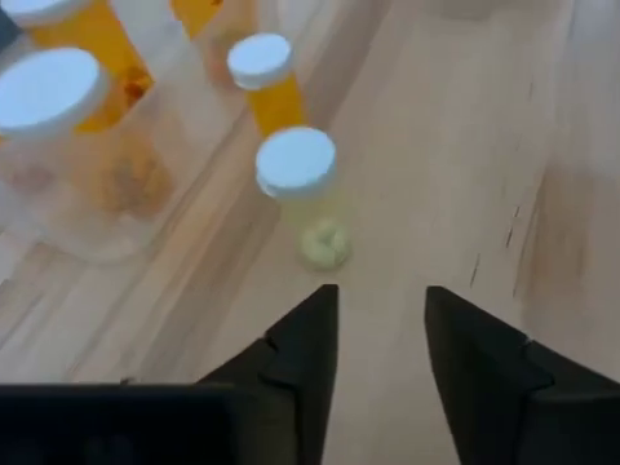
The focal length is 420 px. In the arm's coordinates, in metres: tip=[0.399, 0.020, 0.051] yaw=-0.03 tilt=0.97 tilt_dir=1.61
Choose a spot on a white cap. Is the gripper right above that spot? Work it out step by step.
White cap: at (47, 92)
Where the gripper would land: (394, 376)
Offset right in the image ≈ -0.121 m
Offset up in the image ≈ 0.086 m
Image right, in the arm's axes = (cos(yaw), sin(yaw)) = (cos(-0.03), sin(-0.03)) = (1.000, -0.030)
Image up, in the arm's axes = (-sin(yaw), cos(yaw)) = (0.030, 1.000)
Move = offset right * image right + offset up * image up = -0.121 * (1.000, -0.030) + 0.086 * (0.030, 1.000) = (-0.118, 0.090) m
Goal = tip + move = (0.399, 0.020) + (-0.118, 0.090) = (0.281, 0.110) m
Distance to move = sqrt((-0.118)^2 + 0.090^2) = 0.148 m
Lined up (within 0.02 m)? 0.148 >= 0.02, so no
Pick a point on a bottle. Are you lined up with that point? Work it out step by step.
Bottle: at (297, 153)
Where the gripper would land: (394, 376)
Offset right in the image ≈ -0.027 m
Offset up in the image ≈ 0.054 m
Image right, in the arm's axes = (cos(yaw), sin(yaw)) = (cos(-0.03), sin(-0.03)) = (1.000, -0.030)
Image up, in the arm's axes = (-sin(yaw), cos(yaw)) = (0.030, 1.000)
Move = offset right * image right + offset up * image up = -0.027 * (1.000, -0.030) + 0.054 * (0.030, 1.000) = (-0.025, 0.055) m
Goal = tip + move = (0.399, 0.020) + (-0.025, 0.055) = (0.374, 0.075) m
Distance to move = sqrt((-0.025)^2 + 0.055^2) = 0.060 m
Lined up (within 0.02 m)? 0.060 >= 0.02, so no
